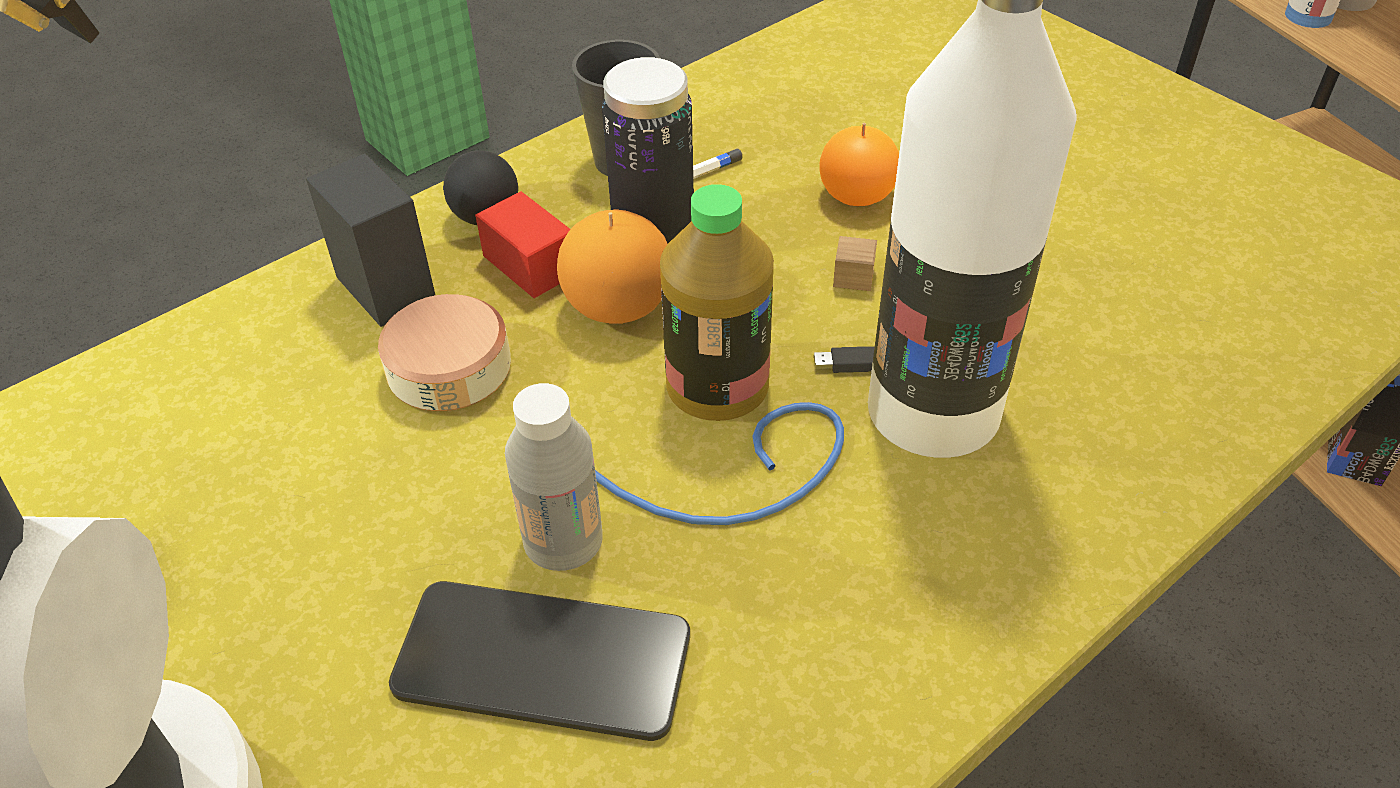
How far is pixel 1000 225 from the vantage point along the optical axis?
0.636 metres

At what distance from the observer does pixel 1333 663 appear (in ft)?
4.922

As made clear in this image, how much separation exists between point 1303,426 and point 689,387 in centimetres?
40.0

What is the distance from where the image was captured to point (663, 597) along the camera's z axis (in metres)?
0.705

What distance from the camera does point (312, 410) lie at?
81.0 cm

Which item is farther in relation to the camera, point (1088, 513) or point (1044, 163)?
point (1088, 513)

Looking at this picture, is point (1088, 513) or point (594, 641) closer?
point (594, 641)

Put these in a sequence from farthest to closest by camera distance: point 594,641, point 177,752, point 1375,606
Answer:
point 1375,606
point 594,641
point 177,752

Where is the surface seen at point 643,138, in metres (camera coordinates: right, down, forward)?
(-0.038, -0.173, 0.820)

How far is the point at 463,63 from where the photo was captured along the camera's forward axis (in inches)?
84.51

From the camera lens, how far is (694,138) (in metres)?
1.015

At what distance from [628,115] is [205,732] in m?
0.457

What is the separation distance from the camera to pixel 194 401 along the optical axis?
0.817 meters

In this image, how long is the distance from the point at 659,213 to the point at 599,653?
13.30 inches

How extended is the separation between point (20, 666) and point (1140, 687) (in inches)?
52.63

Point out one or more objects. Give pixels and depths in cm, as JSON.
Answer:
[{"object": "bottle", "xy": [717, 310], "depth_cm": 72.6}, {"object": "block", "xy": [522, 242], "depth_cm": 86.1}]

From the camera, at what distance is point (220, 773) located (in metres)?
0.597

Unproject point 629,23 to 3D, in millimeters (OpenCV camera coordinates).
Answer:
(-149, -784, 2563)
